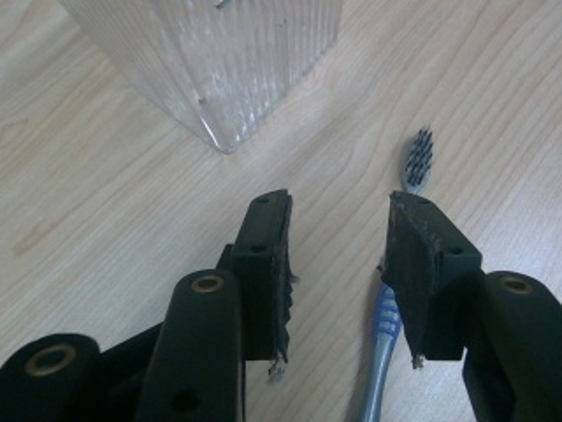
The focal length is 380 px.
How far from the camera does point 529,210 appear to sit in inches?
7.13

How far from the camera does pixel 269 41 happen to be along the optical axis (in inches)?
6.38

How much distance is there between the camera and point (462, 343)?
7.7 cm

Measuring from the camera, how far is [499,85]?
20.4cm

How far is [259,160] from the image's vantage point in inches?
7.92

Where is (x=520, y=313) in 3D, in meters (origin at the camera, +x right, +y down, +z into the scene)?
(0.040, 0.017, 0.061)

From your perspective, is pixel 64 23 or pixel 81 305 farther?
pixel 64 23

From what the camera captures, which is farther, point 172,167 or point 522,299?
point 172,167

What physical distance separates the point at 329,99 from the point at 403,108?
0.133 ft

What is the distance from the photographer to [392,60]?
0.21m

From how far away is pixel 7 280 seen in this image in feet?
0.63

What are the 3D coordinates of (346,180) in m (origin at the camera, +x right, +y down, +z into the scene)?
(0.034, -0.016, 0.194)

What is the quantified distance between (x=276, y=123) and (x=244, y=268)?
14.2cm

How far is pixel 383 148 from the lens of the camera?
19.8 cm

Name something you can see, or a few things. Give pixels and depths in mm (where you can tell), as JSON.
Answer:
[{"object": "clear ribbed plastic container", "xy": [211, 60]}, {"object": "worktop", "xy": [545, 132], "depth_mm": 193}, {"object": "toothbrush", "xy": [385, 322], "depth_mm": 160}]

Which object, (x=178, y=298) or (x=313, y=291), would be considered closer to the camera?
(x=178, y=298)

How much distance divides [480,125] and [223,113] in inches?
5.30

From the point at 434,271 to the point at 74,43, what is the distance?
0.25 meters
